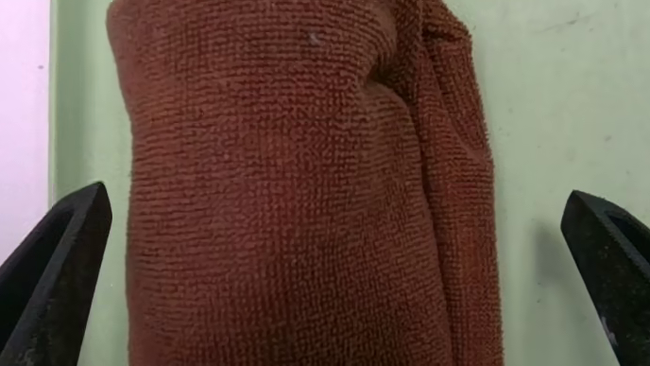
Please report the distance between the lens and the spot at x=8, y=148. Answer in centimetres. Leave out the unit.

20.9

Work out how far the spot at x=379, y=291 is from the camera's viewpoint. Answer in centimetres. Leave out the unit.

11.4

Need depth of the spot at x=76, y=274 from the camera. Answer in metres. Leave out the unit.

0.098

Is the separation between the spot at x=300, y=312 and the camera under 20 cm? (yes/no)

yes

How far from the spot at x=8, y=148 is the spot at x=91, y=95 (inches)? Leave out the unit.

1.8

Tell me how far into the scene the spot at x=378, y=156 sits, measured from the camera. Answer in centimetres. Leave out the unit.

11.8

